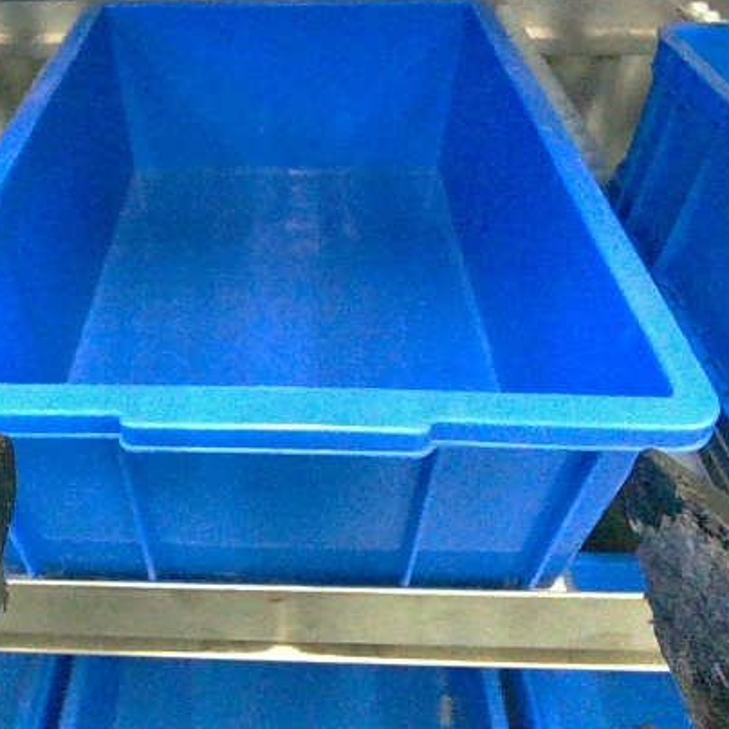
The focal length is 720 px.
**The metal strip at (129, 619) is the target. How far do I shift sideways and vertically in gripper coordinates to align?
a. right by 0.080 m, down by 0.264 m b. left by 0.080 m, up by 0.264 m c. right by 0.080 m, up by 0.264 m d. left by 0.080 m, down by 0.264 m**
d. left by 0.080 m, down by 0.264 m

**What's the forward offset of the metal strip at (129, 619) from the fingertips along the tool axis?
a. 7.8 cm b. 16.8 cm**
b. 16.8 cm

